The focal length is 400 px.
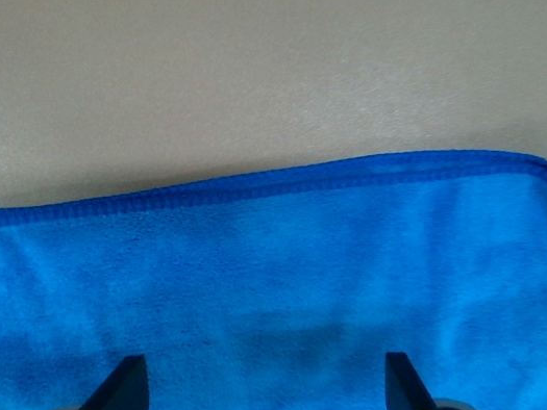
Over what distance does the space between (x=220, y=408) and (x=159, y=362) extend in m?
0.034

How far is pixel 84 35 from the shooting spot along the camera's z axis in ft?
0.534

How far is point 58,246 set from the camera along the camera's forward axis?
17.0 cm

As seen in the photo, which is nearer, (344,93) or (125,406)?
(125,406)

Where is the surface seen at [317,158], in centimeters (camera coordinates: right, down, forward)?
(1.8, -1.9, 16.7)

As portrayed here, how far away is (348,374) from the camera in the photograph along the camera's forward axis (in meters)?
0.173

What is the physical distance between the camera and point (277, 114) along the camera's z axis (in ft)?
0.540

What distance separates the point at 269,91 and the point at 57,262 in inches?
4.44

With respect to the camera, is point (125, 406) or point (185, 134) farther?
point (185, 134)

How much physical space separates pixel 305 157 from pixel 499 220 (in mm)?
86

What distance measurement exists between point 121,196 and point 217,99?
0.055 metres

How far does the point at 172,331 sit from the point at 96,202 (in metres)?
0.062

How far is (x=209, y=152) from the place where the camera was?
167 millimetres

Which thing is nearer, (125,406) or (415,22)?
(125,406)

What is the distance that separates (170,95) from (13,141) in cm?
6.6

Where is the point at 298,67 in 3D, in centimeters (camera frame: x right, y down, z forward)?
(1.0, -5.5, 16.3)

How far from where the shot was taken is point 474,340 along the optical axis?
0.562ft

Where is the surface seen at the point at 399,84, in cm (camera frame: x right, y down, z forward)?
(5.1, -4.9, 16.3)

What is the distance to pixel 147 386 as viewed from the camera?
0.151 metres

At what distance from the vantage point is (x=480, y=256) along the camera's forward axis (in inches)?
6.58

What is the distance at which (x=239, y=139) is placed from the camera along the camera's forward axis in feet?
0.545
